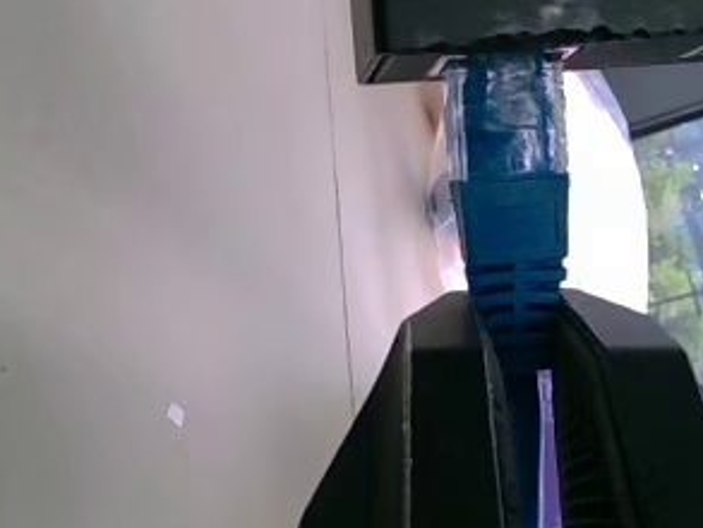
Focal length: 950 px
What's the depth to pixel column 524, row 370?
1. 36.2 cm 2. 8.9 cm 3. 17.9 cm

2

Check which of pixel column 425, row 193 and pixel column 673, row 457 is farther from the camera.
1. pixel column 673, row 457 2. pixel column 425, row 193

2

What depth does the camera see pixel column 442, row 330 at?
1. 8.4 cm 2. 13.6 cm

1

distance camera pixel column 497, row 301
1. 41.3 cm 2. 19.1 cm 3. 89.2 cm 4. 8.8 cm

4

